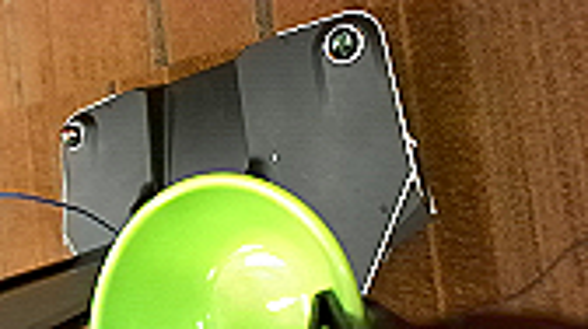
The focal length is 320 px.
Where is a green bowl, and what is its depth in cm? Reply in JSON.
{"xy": [229, 264], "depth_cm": 17.3}
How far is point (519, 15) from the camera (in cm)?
60.7
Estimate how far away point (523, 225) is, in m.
0.61
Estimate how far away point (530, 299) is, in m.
0.61
